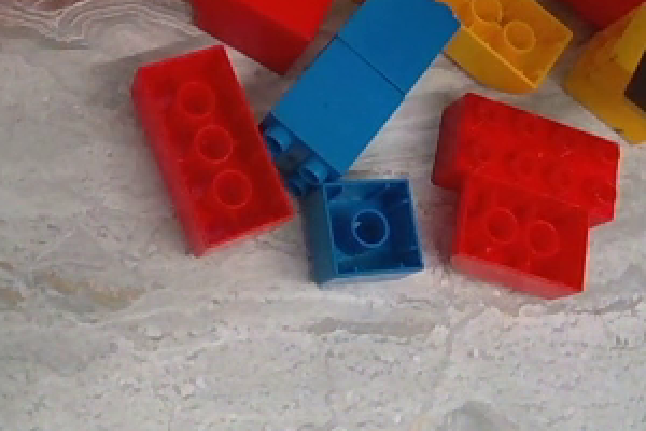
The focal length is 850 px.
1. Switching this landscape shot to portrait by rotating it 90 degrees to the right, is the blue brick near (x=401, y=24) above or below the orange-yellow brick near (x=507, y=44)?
above
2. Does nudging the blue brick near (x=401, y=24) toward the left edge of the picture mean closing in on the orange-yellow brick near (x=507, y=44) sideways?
no
